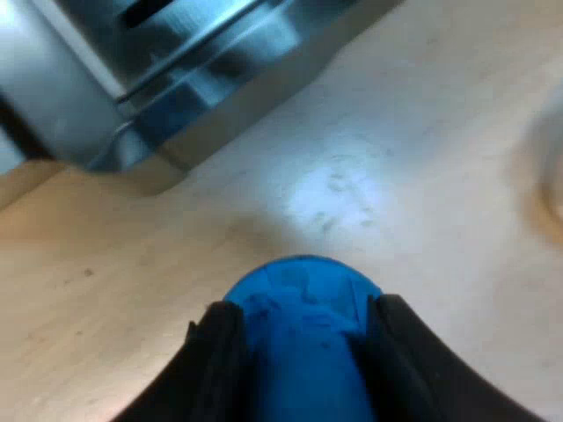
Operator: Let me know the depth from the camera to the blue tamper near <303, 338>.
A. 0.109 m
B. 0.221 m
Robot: A.
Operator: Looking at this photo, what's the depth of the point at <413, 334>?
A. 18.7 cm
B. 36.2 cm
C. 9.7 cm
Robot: C.
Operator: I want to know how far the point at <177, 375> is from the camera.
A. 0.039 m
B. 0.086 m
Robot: B.
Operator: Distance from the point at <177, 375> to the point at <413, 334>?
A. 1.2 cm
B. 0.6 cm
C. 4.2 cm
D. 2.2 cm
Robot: C.
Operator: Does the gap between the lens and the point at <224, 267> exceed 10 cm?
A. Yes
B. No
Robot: A.
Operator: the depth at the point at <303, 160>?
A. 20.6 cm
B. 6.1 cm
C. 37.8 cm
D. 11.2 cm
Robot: A.
